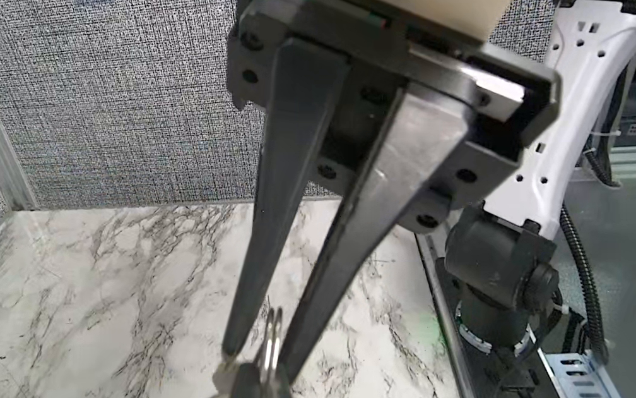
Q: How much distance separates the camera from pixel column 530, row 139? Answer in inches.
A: The depth is 5.5 in.
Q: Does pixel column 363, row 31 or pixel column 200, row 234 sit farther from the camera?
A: Pixel column 200, row 234 is the farther one.
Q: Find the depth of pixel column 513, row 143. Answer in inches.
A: 5.6 in, roughly.
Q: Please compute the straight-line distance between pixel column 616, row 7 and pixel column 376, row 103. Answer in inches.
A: Straight line: 14.2 in.
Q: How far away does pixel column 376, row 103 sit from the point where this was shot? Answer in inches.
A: Estimated at 5.1 in.
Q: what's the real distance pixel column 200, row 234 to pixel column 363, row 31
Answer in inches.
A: About 22.6 in apart.
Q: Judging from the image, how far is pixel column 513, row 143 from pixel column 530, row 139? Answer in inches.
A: 0.2 in
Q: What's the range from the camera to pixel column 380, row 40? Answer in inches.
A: 4.8 in from the camera.
